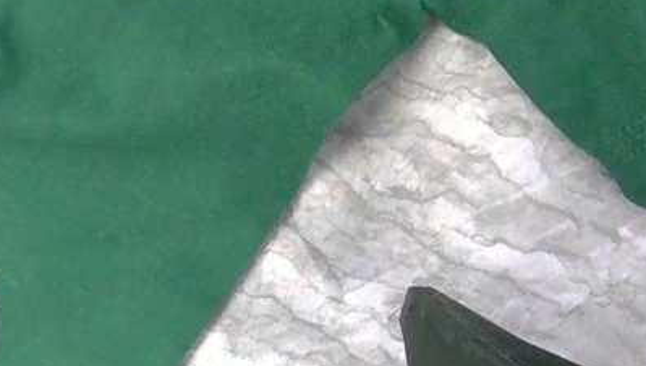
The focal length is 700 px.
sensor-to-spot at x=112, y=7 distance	200 millimeters
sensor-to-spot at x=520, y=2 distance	186 millimeters
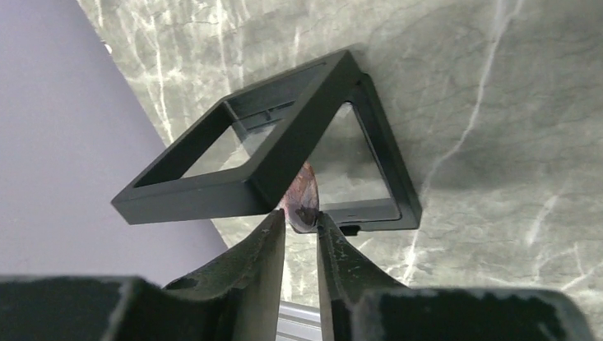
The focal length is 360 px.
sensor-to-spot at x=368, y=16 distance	119 millimeters
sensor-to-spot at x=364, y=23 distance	121 millimeters
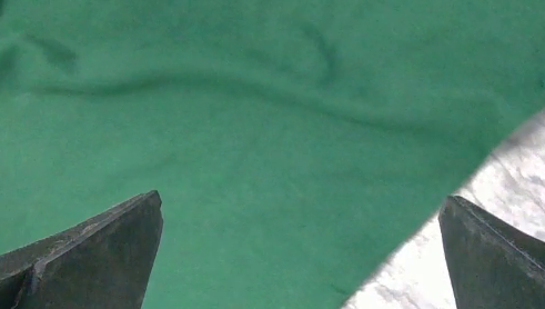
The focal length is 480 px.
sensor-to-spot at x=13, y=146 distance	378 millimeters
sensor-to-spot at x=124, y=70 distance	325 millimeters
